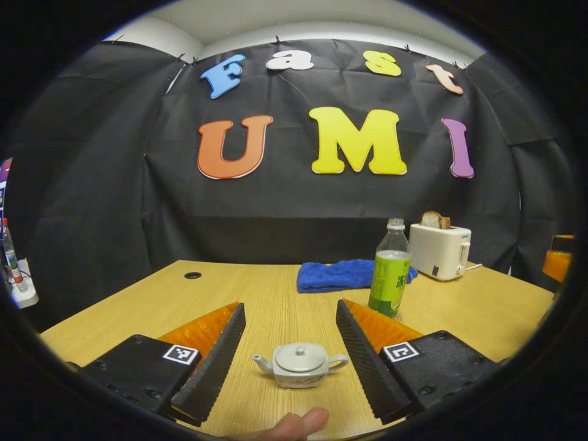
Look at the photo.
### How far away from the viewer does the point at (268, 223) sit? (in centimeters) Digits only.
64.2

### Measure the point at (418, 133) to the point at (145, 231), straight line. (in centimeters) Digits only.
119.5

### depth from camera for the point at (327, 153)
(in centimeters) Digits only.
62.9

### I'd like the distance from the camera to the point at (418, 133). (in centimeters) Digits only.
58.1

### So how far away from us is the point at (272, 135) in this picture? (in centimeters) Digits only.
65.6

